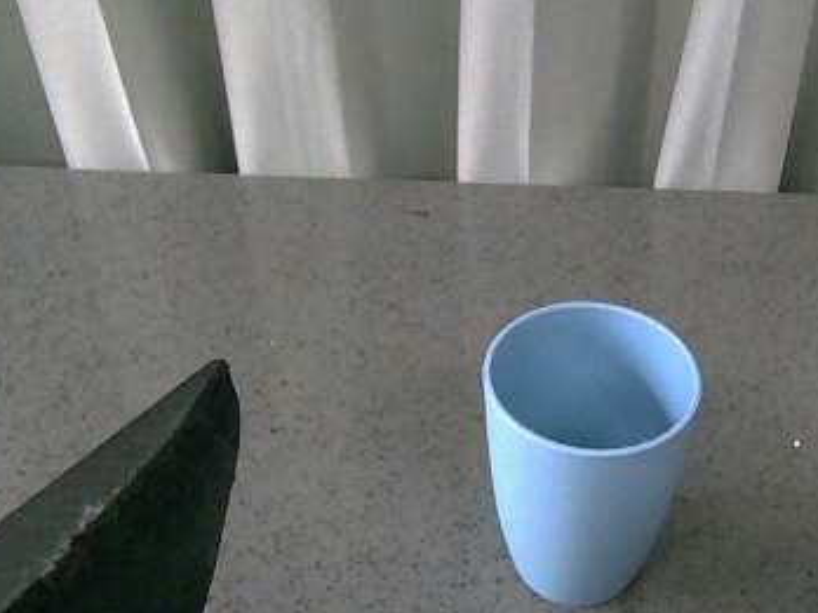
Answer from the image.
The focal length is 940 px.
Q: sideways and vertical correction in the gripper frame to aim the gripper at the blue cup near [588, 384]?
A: Right 1.4 cm; down 19.2 cm
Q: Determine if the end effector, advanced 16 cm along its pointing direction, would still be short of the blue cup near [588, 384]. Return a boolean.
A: True
